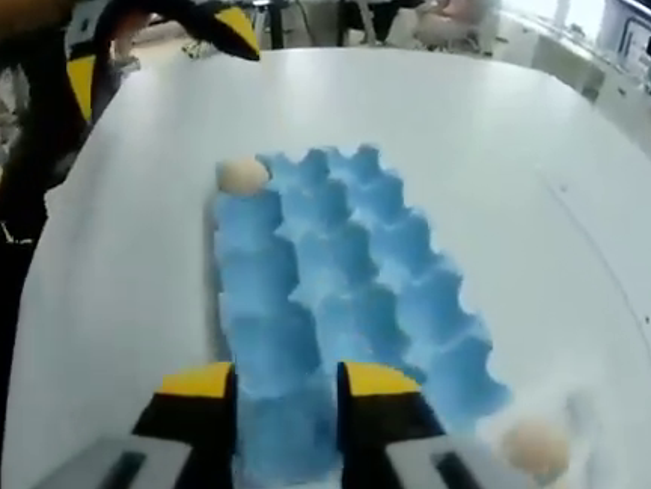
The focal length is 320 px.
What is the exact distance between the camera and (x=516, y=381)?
154mm

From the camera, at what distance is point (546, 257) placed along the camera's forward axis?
0.246 metres

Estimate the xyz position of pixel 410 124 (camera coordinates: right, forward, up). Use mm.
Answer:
(111, 371, 148)

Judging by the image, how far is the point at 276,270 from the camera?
0.192 metres

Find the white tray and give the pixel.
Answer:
(585, 486)

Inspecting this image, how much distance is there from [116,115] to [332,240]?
0.398 metres

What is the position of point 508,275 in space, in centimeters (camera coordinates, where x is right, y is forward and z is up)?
(15.3, 23.2, -2.9)

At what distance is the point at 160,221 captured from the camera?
24.5 centimetres

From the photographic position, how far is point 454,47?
1.788 m

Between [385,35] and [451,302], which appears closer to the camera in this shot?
[451,302]

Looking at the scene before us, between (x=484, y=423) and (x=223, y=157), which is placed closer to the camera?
(x=484, y=423)

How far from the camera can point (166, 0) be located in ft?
0.547

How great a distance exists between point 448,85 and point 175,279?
523 millimetres

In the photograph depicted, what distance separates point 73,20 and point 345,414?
28.1cm

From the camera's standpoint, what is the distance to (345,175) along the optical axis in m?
0.239

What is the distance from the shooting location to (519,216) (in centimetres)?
27.8

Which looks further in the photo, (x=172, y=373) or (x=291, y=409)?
(x=172, y=373)

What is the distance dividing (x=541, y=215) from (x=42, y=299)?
47.9 centimetres
